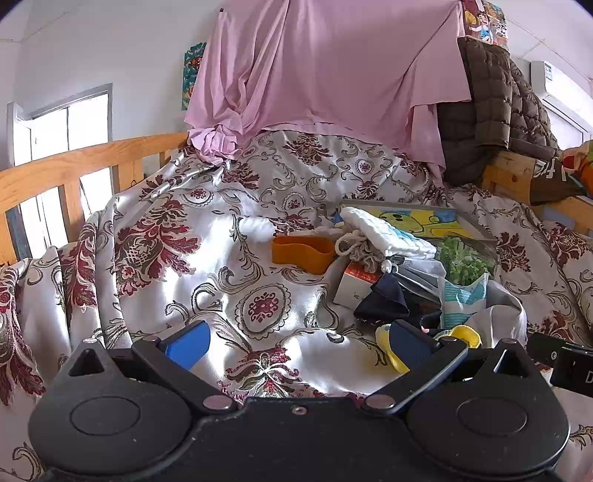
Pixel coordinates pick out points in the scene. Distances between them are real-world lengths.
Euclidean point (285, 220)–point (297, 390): 36.4 cm
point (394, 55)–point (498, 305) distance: 128.0 cm
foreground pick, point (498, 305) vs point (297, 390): point (297, 390)
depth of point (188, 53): 106.3 cm
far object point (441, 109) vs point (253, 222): point (441, 109)
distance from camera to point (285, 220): 52.6 cm
